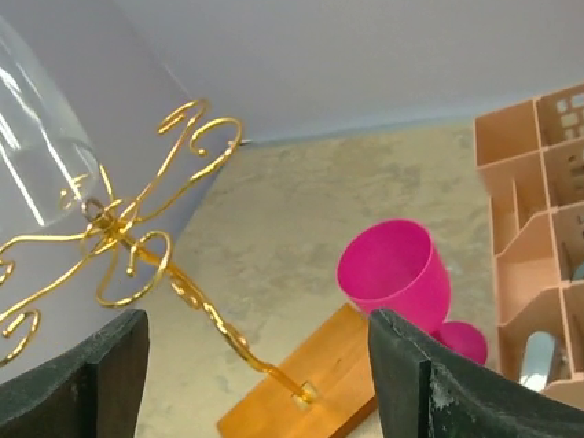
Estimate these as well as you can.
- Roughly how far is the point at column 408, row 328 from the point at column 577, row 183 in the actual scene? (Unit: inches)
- Close to 19.7 inches.
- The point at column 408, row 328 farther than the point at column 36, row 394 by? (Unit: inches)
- My estimate is 1.7 inches.
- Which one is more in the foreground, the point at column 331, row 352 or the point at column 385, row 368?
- The point at column 385, row 368, by the look of it.
